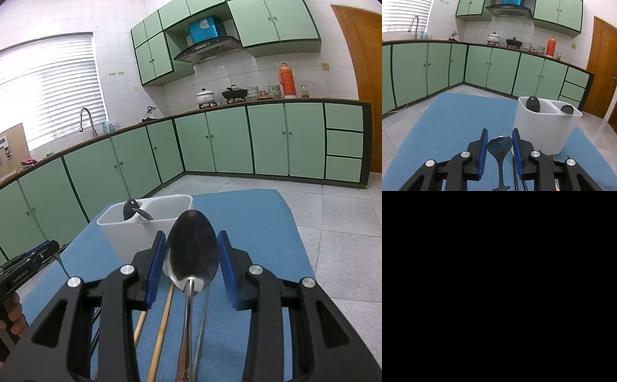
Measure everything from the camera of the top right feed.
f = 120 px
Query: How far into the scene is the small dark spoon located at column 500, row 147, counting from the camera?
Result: 106 mm
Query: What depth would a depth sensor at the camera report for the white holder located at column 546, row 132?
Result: 209 mm
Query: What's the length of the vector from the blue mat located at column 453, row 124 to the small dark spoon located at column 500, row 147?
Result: 232 mm
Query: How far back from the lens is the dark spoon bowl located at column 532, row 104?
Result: 242 mm
